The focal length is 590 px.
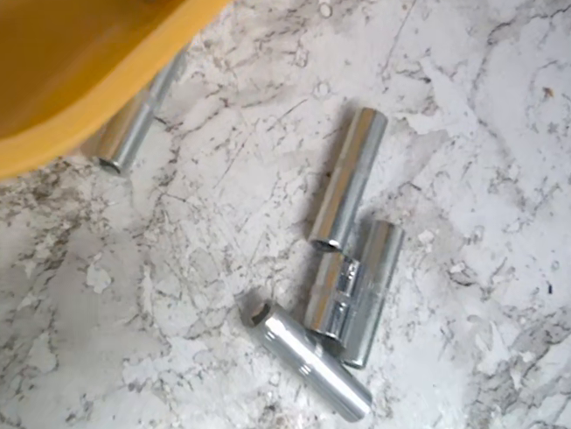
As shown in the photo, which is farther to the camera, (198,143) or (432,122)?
(432,122)

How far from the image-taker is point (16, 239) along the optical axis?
14.6 centimetres

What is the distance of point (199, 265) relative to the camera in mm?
174

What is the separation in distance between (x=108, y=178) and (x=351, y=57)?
0.095m

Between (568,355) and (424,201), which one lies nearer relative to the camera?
(424,201)

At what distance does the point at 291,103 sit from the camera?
0.195 m

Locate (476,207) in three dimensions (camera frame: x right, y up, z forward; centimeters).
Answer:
(6.7, 0.2, 23.3)

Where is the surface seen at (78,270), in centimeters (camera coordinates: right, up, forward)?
(-5.7, -1.5, 15.4)

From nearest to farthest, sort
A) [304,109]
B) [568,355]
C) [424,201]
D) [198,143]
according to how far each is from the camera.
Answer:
[198,143] → [304,109] → [424,201] → [568,355]

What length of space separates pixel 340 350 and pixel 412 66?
3.92 inches

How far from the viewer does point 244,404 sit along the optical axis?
0.178 meters

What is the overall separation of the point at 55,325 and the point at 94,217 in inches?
1.17

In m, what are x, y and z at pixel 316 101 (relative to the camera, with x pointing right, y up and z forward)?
(0.009, 0.035, 0.200)

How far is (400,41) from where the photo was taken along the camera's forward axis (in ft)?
0.723

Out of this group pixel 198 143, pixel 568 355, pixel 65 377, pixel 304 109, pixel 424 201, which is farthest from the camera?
pixel 568 355

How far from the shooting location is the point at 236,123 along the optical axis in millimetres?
184

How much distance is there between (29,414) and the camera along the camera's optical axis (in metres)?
0.145

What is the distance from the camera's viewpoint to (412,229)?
217 millimetres

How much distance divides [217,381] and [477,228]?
0.114 metres

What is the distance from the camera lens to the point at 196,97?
0.177 metres

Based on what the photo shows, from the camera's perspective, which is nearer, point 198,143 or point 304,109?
point 198,143

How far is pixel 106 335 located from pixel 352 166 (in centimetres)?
9.1
